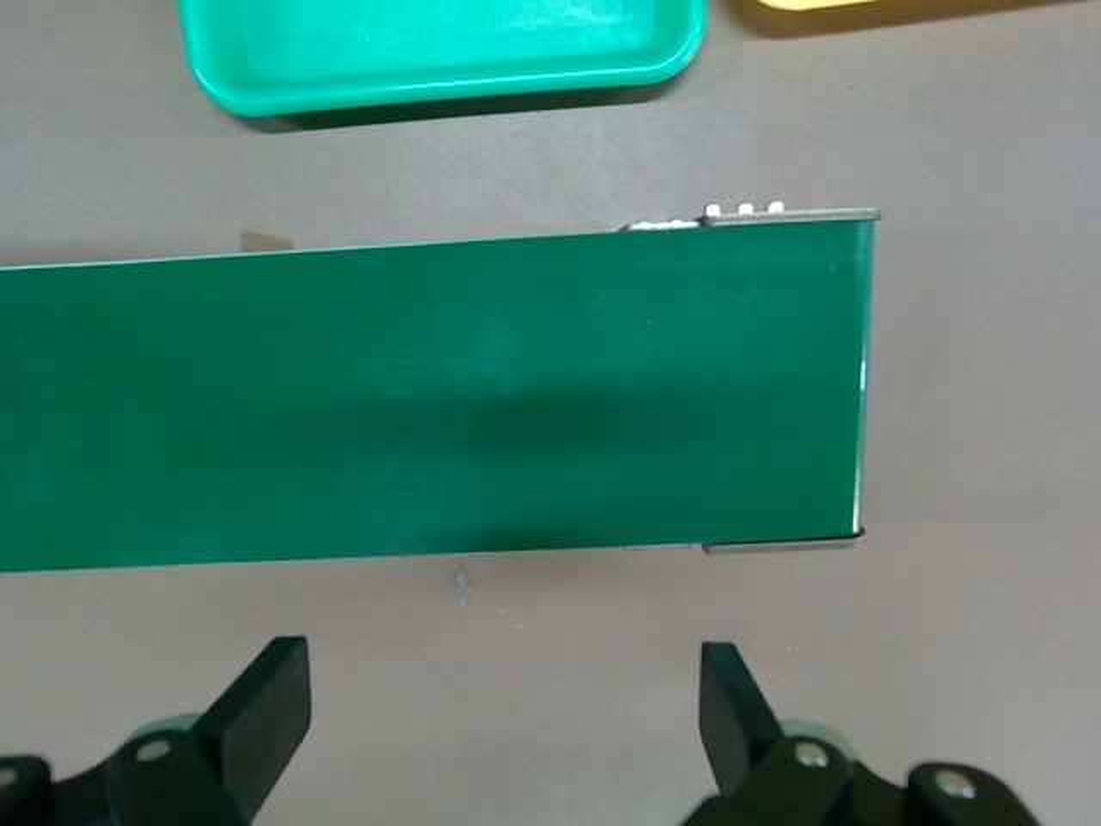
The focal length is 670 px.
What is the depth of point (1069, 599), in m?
0.404
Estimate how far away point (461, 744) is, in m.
0.436
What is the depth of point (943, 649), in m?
0.413
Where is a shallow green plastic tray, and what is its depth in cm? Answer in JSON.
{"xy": [265, 55], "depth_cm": 34.4}
